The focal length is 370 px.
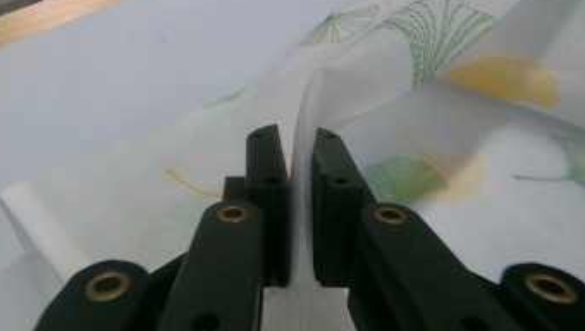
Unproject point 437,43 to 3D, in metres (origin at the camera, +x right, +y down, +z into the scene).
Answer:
(0.062, -0.052, 0.166)

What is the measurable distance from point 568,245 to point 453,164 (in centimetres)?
6.1

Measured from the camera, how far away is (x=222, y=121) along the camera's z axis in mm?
202

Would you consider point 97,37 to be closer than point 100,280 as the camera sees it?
No

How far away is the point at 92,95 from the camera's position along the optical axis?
0.202 metres

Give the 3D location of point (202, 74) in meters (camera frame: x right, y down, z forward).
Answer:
(-0.054, -0.053, 0.218)

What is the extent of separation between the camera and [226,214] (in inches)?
3.07

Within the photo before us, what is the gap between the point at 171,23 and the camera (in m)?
0.239

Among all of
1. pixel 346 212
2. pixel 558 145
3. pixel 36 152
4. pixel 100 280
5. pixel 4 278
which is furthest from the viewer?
pixel 558 145

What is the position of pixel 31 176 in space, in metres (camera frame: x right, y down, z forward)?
(-0.127, 0.005, 0.171)

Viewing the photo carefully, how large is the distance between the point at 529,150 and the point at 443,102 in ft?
0.171

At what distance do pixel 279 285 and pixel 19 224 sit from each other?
137 millimetres

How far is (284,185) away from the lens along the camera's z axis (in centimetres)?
8.5

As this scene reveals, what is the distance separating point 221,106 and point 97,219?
87 mm

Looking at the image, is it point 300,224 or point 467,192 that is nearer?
point 300,224

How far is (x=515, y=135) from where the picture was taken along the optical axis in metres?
0.220

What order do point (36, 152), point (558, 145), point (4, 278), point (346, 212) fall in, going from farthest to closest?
1. point (558, 145)
2. point (36, 152)
3. point (4, 278)
4. point (346, 212)

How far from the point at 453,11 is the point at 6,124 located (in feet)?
0.741

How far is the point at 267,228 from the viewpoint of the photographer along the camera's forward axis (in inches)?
3.38

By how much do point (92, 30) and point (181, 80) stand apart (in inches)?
2.88

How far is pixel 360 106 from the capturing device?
160 millimetres

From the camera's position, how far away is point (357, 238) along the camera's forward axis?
0.075 m

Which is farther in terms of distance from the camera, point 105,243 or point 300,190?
point 105,243
